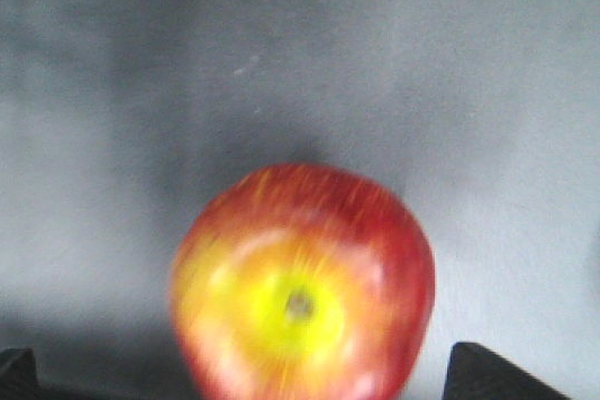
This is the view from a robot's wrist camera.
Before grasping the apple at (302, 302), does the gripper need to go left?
Nope
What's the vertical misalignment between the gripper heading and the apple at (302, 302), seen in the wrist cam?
Up by 0.012 metres
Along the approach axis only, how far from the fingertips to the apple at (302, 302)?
0.016 metres
